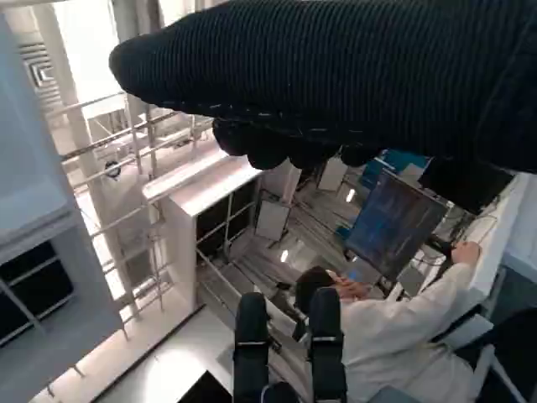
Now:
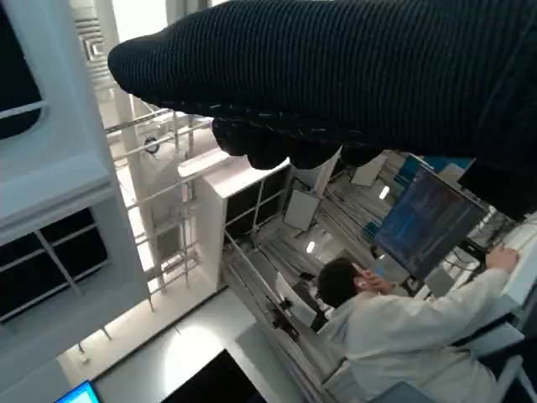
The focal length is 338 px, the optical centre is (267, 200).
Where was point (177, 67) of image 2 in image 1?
on the gripper
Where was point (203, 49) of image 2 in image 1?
on the gripper
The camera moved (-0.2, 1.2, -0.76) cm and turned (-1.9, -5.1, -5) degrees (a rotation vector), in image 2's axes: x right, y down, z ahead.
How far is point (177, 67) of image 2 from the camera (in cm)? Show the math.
Same point in image 1: it moves with the camera, so can't triangulate
Depth by eye ~ 7.6 cm
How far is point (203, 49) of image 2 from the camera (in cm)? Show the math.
Same point in image 1: it moves with the camera, so can't triangulate
Depth by eye ~ 7.2 cm
